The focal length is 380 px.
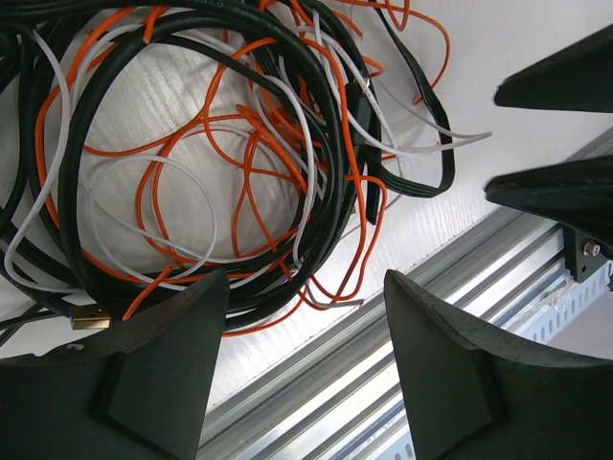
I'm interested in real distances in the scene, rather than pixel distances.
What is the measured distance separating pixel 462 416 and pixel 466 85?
197 mm

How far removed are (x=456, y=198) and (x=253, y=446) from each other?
0.201 m

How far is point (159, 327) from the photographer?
0.295 feet

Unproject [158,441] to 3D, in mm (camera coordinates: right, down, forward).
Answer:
(-32, 46, 85)

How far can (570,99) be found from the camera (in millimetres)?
132

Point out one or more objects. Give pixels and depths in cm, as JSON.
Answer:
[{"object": "metal rail", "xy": [382, 364], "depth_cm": 25.8}, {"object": "gold plug", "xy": [90, 316], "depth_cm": 14.2}]

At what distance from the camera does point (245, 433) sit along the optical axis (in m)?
0.228

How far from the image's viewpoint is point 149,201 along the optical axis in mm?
163

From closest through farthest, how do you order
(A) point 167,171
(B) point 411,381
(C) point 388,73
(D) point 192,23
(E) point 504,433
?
(E) point 504,433
(B) point 411,381
(D) point 192,23
(A) point 167,171
(C) point 388,73

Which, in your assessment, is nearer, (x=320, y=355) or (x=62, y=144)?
(x=62, y=144)

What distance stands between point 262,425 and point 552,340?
284mm

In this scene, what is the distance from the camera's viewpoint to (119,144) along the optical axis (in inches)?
5.96

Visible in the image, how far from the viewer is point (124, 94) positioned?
0.147 metres

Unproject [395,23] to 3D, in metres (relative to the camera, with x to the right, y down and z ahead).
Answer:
(0.047, -0.106, 0.182)

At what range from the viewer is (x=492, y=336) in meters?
0.081

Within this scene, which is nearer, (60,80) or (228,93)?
(60,80)

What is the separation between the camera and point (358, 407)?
261 millimetres

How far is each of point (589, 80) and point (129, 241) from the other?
18.5 centimetres
